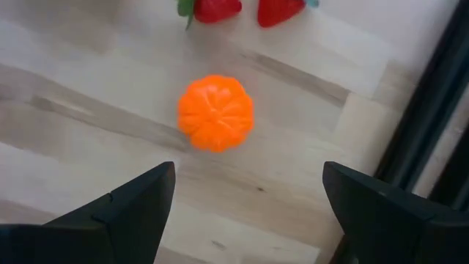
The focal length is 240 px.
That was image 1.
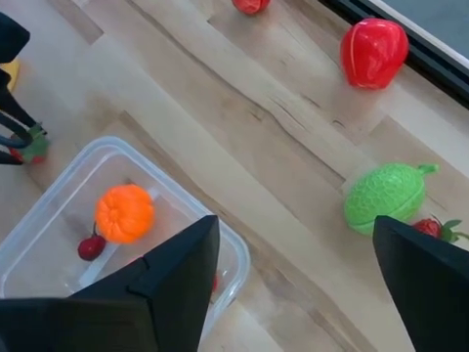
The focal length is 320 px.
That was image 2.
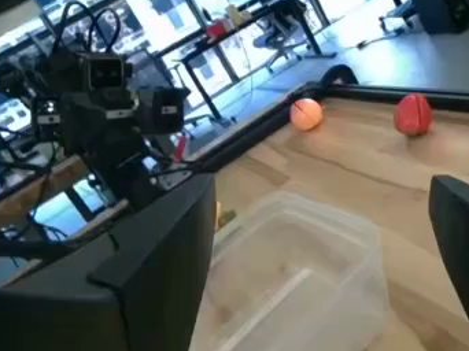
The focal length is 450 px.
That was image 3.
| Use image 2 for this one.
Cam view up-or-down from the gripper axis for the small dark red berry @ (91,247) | down |
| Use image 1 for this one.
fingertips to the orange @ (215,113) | 5 centimeters |
